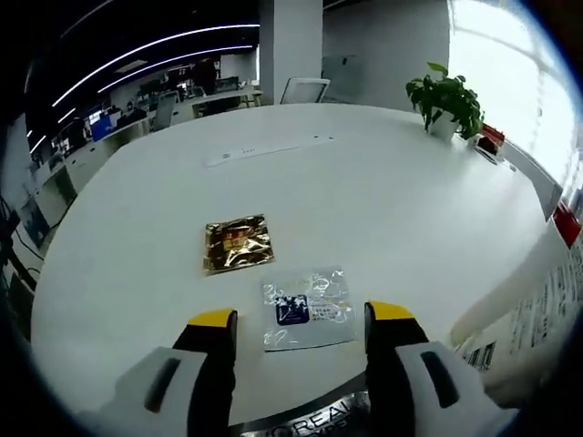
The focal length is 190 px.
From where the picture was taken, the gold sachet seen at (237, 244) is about 175 millimeters away.
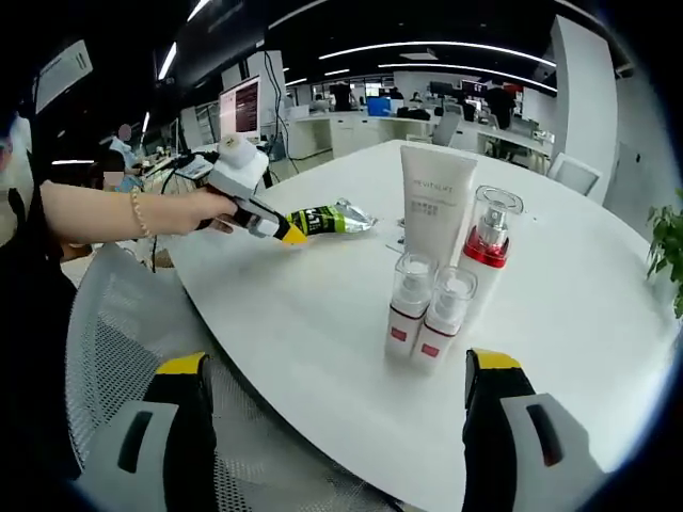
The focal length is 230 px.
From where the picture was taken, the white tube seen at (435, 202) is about 163 millimeters away.
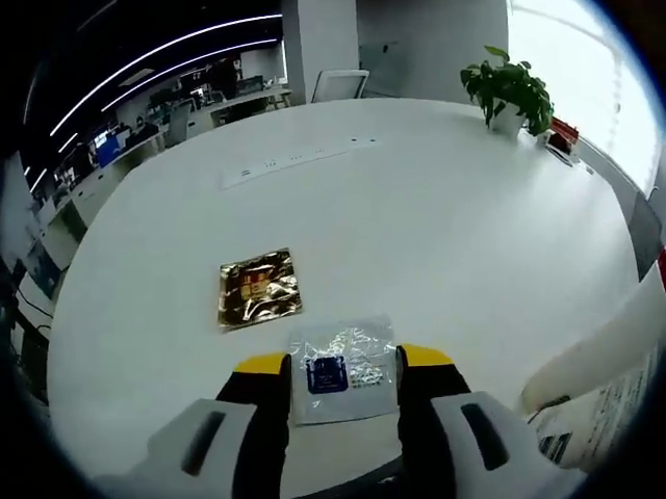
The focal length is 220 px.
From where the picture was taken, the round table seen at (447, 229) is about 194 millimeters away.
